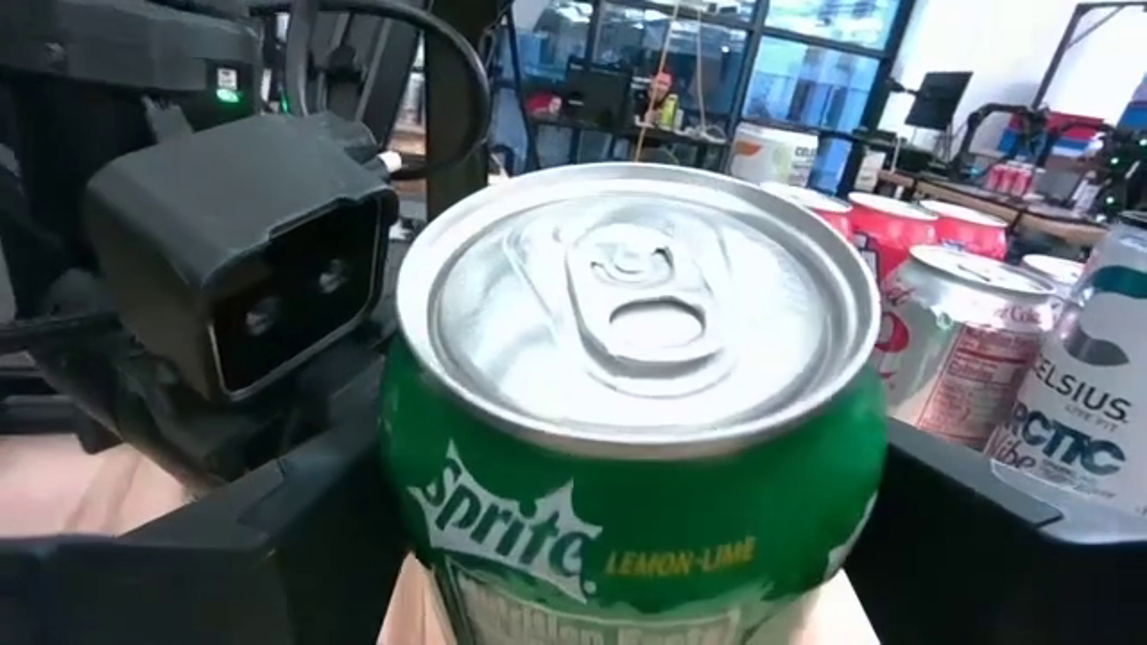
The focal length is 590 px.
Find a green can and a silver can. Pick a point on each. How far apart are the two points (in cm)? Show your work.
Green can: at (635, 405), depth ≈ 6.5 cm
Silver can: at (965, 321), depth ≈ 22.4 cm
Gap in the image plane ≈ 14.6 cm
Depth gap = 22.4 - 6.5 = 15.9 cm
Distance = sqrt(gap in the image plane^2 + depth gap^2) = sqrt(14.6^2 + 15.9^2) = 21.6 cm
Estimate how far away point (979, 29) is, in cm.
340.7
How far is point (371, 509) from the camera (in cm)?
8.0
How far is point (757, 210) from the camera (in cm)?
8.8
